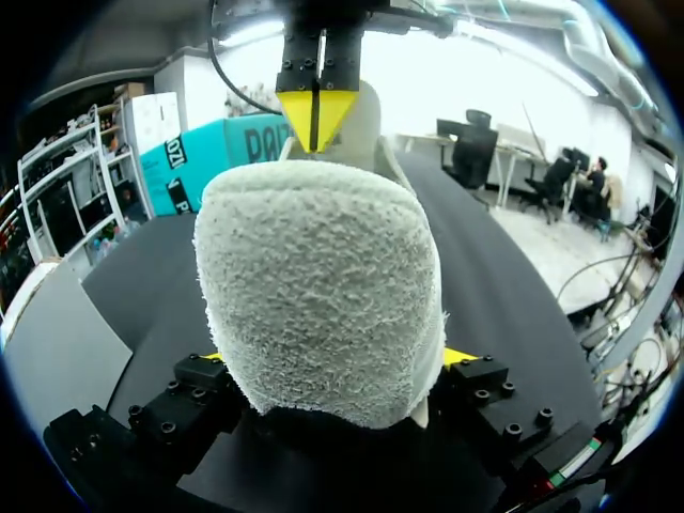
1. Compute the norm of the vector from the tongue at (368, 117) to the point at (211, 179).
approx 0.327 meters
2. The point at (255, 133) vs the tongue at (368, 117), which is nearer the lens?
Closer: the tongue at (368, 117)
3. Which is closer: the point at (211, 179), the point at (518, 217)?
the point at (211, 179)
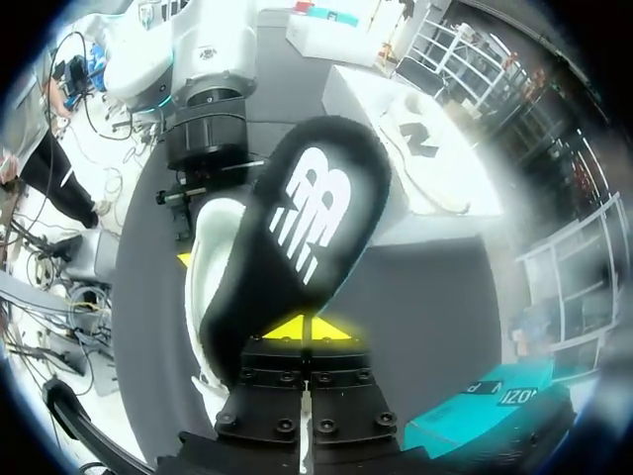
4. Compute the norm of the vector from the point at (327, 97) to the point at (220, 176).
approx 0.347 meters
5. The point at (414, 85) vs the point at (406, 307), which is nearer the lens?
Closer: the point at (406, 307)
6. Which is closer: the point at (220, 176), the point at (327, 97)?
the point at (220, 176)
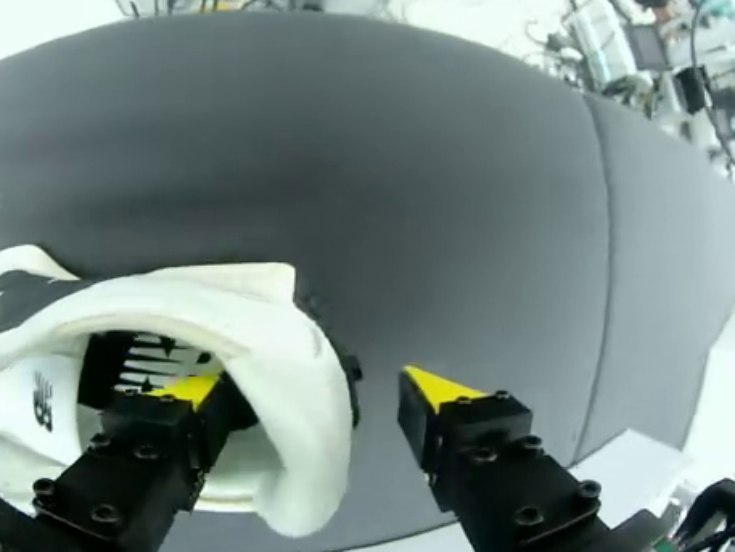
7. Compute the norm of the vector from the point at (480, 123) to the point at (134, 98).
approx 0.211 meters
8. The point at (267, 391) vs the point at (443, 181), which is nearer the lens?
Closer: the point at (267, 391)
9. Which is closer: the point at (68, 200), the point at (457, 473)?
the point at (457, 473)
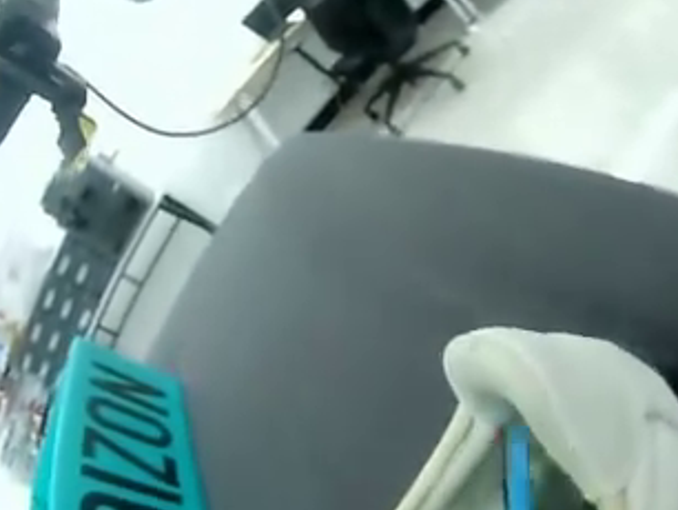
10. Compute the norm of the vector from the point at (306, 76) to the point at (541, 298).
approx 2.850 meters
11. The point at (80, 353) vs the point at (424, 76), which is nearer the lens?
Closer: the point at (80, 353)
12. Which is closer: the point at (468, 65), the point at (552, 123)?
the point at (552, 123)
